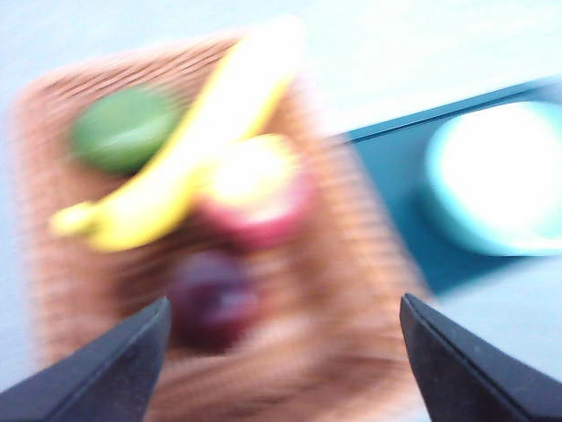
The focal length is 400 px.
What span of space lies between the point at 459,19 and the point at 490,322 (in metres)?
0.33

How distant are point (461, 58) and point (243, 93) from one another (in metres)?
0.27

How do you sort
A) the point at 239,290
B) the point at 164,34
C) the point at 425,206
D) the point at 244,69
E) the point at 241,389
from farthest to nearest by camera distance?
the point at 164,34 > the point at 425,206 > the point at 244,69 > the point at 241,389 > the point at 239,290

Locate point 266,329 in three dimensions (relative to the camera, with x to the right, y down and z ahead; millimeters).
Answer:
(-10, 79, 271)

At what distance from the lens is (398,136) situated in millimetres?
363

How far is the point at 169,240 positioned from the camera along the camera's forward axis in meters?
0.29

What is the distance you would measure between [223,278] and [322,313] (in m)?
0.09

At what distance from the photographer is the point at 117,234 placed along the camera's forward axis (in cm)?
23.5

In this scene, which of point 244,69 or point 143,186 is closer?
point 143,186

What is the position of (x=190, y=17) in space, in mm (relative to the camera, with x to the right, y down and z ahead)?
(-93, -199, 419)

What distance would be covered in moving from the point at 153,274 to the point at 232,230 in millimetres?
76

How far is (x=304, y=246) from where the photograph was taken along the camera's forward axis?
29.8 cm

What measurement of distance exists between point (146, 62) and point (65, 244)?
0.471ft

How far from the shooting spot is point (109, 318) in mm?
249

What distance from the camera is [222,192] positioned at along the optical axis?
245 millimetres

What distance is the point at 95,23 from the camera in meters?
0.41

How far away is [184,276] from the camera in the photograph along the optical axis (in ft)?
0.73

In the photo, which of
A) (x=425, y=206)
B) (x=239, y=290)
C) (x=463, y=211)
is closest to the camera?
(x=239, y=290)

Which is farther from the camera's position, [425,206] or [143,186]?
[425,206]

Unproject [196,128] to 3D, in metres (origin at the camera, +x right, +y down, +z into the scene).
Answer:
(-0.058, -0.057, 0.280)

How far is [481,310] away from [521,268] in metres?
0.05

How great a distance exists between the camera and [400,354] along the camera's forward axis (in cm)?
23.2

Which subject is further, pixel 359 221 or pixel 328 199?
pixel 328 199
